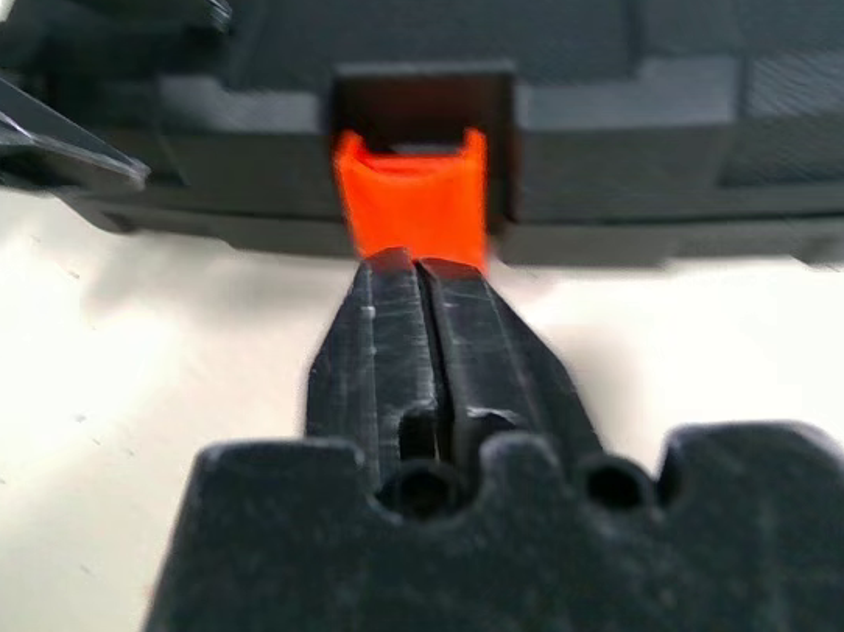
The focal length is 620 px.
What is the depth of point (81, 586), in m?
0.135
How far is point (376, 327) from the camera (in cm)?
7.8
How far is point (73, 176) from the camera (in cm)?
11.2
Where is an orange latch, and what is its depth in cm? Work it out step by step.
Pixel: (411, 196)
Endpoints: (341, 204), (485, 200)
Size in pixels = sqrt((485 - 341)^2 + (204 - 200)^2) = 144 px
Actual size: about 3.1 cm
Depth = focal length * actual size / size in pixels = 620 * 3.1 / 144 = 13.3 cm
